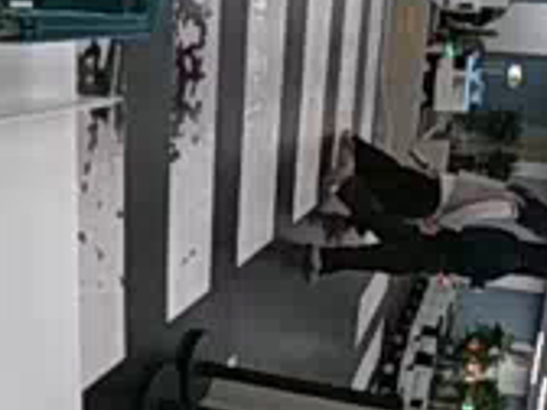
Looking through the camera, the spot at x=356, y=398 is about 2794 millimetres away.
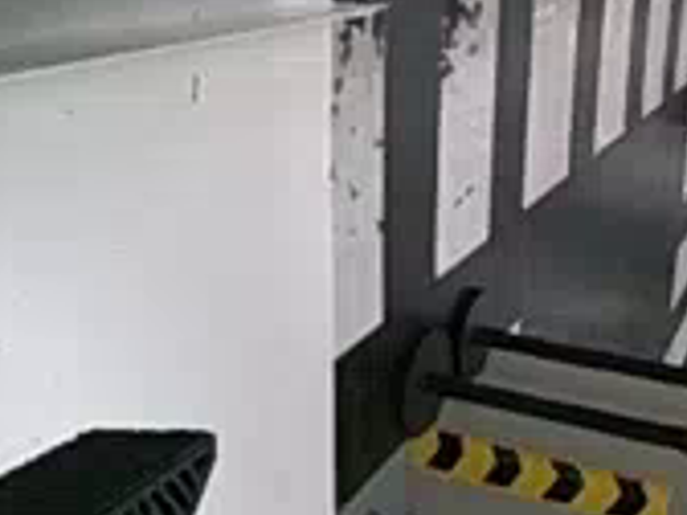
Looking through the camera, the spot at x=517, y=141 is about 3127 millimetres away.
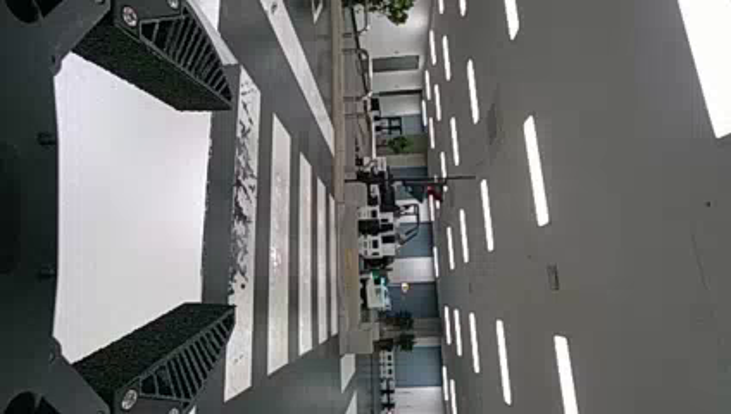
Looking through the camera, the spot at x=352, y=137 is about 8174 millimetres away.
